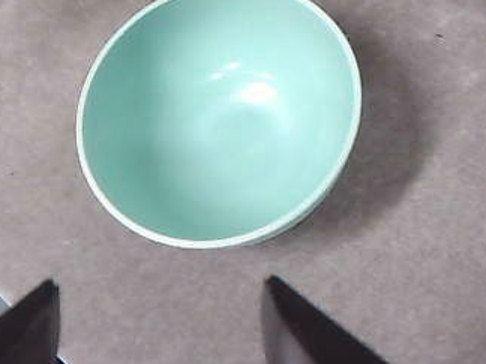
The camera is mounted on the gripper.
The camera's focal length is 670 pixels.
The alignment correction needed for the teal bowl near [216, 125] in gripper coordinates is 1.1 in right and 1.7 in down.
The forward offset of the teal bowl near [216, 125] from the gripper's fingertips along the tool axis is 8.2 in.
